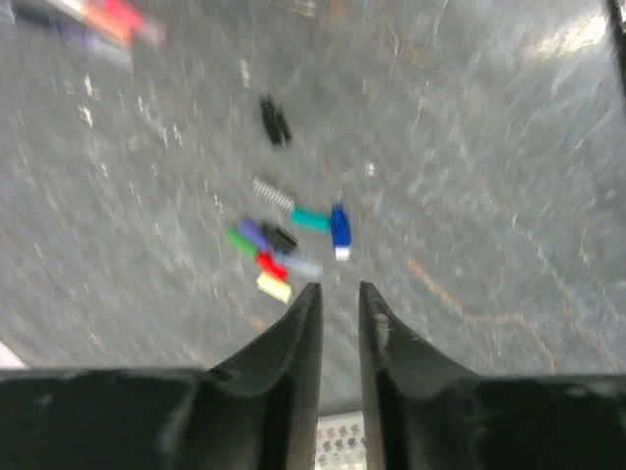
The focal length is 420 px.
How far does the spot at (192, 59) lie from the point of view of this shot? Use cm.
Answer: 29.6 centimetres
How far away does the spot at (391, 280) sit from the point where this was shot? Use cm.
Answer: 34.9 centimetres
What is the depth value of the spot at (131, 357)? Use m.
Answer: 0.506 metres
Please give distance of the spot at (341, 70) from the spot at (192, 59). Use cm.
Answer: 10.5 centimetres
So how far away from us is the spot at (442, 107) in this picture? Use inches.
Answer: 10.5 inches
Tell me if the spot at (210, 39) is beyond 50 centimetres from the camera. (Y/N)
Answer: N
